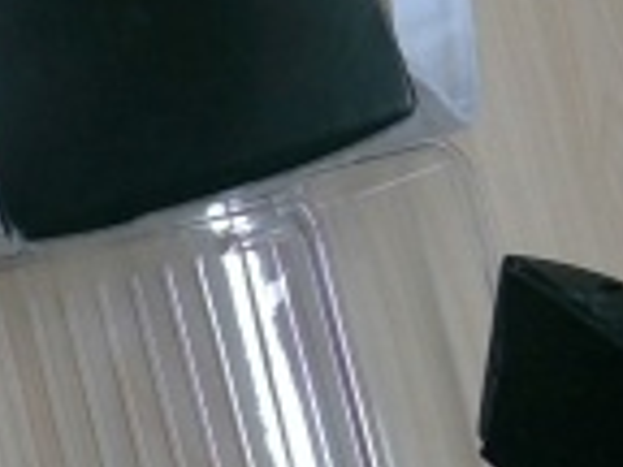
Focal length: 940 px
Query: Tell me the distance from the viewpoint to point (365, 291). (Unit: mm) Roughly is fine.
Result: About 302 millimeters
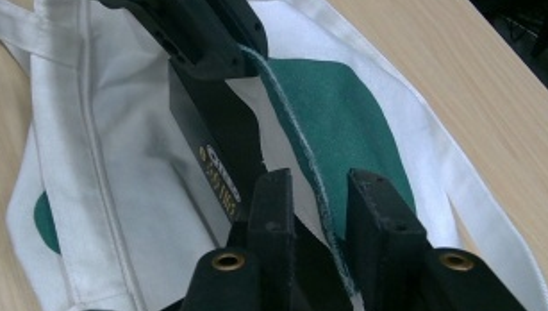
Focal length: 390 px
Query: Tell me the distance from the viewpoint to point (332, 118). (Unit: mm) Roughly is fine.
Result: About 162 millimeters
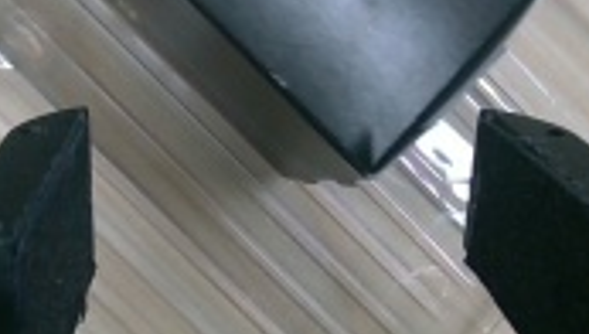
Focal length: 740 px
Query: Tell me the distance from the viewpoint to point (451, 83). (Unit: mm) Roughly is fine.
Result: About 126 millimeters
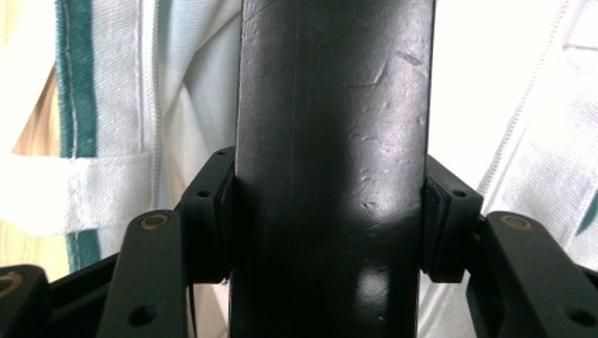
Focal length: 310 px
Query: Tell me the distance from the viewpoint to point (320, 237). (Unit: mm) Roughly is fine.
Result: About 84 millimeters
